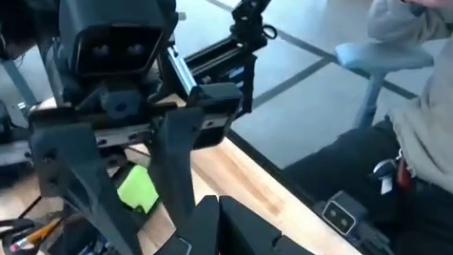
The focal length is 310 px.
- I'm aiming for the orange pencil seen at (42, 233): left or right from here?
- Should be left.
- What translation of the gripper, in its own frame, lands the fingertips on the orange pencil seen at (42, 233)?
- Move 19.3 cm left, 15.4 cm down and 21.6 cm forward.
